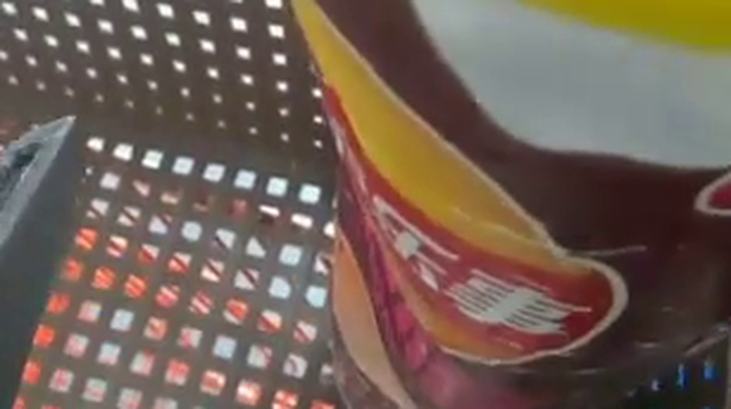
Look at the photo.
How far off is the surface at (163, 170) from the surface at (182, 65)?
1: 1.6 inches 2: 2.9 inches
1: 1.6 inches

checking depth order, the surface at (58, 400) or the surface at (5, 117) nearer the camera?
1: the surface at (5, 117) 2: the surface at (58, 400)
2: the surface at (58, 400)

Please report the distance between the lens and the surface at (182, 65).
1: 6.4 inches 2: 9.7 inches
2: 9.7 inches

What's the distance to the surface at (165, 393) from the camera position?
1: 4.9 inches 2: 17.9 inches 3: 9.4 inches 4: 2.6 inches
3: 9.4 inches

